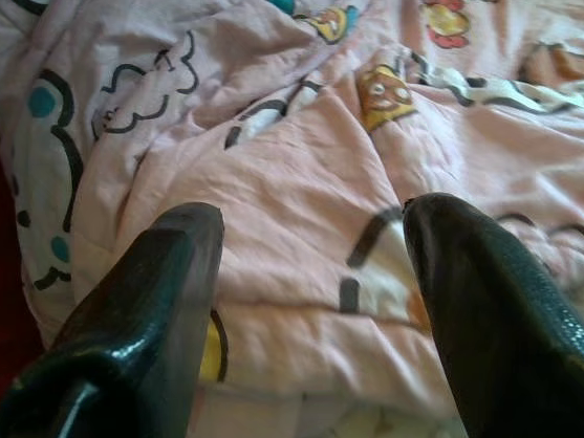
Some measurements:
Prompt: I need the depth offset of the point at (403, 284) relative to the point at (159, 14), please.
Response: -140 mm

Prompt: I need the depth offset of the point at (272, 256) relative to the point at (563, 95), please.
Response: -179 mm

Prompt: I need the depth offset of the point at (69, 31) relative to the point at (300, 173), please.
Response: 79 mm

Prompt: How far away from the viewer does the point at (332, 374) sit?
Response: 227 mm

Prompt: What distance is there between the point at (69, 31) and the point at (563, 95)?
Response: 484 mm

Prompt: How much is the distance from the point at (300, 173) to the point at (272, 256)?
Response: 71 mm

